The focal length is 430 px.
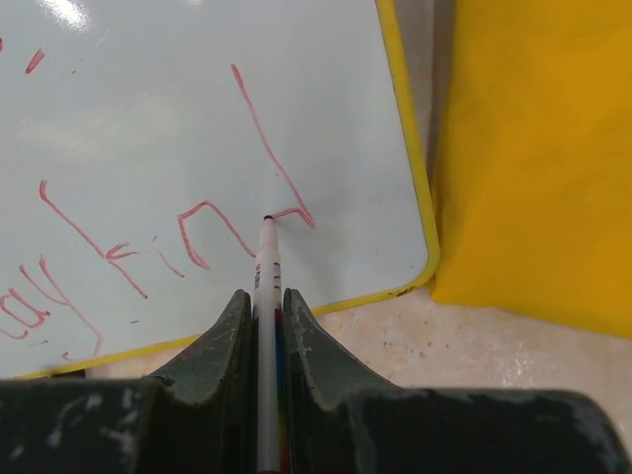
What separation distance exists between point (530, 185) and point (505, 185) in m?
0.012

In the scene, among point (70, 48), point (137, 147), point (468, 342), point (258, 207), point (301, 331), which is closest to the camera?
point (301, 331)

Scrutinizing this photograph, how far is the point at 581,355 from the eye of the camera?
0.247m

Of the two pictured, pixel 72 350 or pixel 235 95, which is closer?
pixel 235 95

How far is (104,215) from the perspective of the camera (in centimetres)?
19.9

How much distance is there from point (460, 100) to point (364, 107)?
0.338 ft

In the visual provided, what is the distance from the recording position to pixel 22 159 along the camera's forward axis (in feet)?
0.585

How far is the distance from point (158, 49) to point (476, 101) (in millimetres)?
172

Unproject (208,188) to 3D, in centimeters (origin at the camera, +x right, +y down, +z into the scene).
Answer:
(-4.9, -2.2, 19.1)

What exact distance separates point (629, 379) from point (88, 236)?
295 mm

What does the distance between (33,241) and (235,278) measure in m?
0.105

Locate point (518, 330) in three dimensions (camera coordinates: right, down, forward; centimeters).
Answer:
(11.6, 5.4, 25.3)

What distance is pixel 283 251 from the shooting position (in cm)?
21.5

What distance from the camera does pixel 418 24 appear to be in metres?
0.308

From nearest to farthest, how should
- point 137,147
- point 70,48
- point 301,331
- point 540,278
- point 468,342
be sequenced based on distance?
point 301,331
point 70,48
point 137,147
point 540,278
point 468,342

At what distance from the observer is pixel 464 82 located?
0.249 metres

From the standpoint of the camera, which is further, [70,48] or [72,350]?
[72,350]

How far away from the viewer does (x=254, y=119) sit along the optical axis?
0.565 feet

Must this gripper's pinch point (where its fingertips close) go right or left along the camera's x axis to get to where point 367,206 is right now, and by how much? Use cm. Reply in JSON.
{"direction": "right", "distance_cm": 3.9}

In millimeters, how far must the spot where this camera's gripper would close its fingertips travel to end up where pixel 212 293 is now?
94

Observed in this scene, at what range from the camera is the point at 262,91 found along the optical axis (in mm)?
165

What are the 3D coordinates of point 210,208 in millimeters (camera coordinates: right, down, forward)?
(-50, -13, 198)

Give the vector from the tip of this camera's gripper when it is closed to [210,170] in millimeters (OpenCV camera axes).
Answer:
(-31, -51, 38)

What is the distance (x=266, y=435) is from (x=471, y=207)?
0.583 ft

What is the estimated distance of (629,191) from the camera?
21.5 centimetres

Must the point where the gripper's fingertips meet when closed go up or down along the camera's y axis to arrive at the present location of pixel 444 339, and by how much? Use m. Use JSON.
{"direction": "down", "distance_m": 0.039}

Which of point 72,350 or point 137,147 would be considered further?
point 72,350
